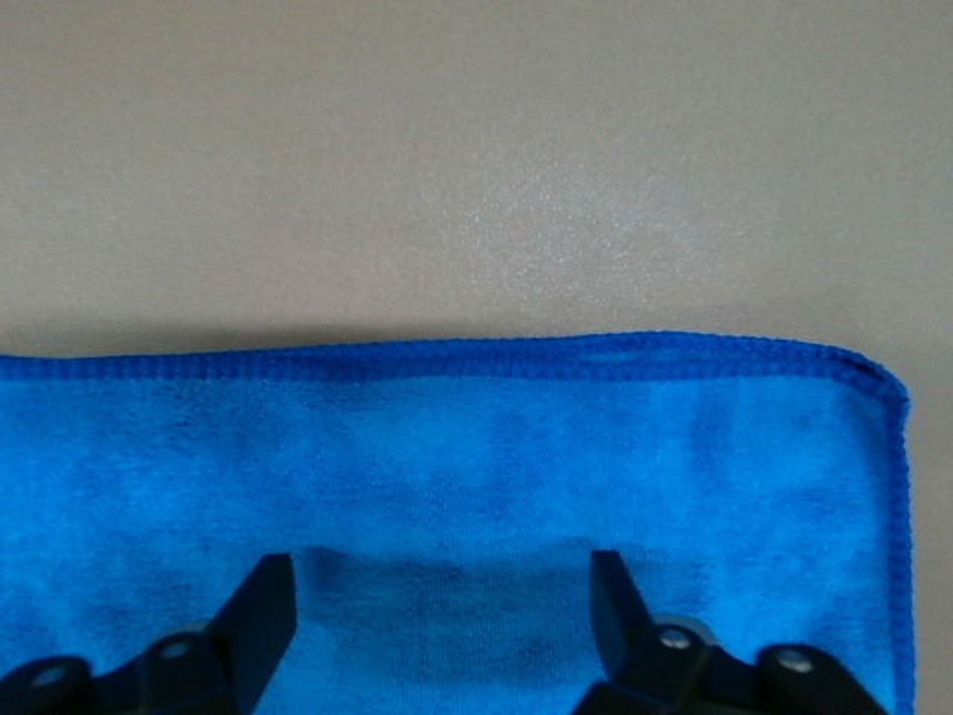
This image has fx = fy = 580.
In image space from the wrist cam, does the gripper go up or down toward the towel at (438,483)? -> Up
